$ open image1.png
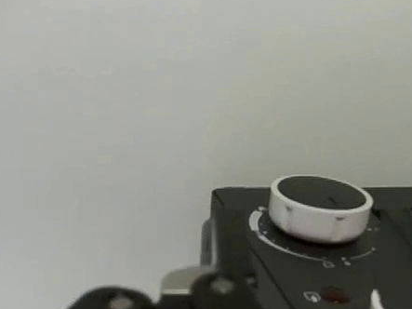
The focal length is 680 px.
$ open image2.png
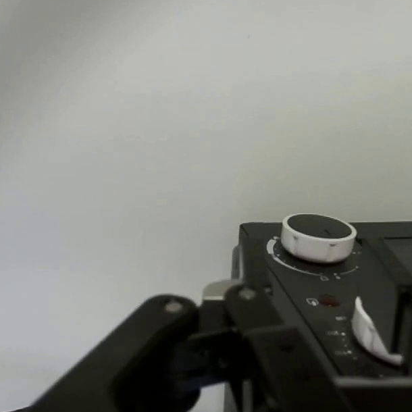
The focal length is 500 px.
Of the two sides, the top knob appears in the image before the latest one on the right.
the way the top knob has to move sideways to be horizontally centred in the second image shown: left.
